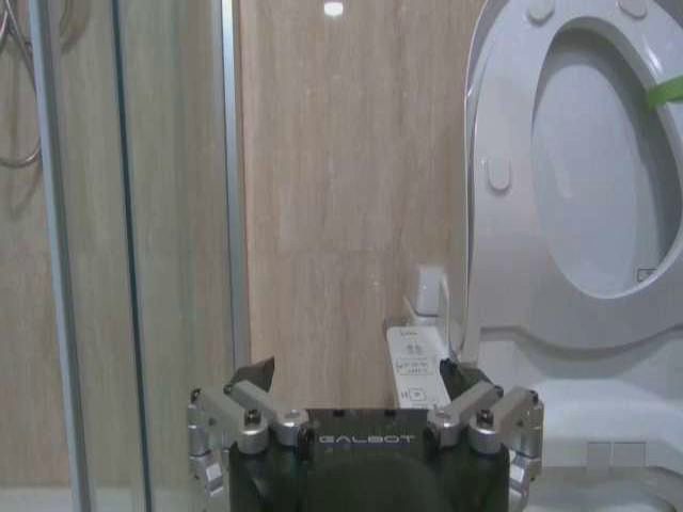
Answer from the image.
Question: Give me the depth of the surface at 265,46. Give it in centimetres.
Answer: 78.8 cm

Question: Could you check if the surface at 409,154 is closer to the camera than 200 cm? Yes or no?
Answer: yes

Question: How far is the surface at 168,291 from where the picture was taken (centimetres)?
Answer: 61.5 cm

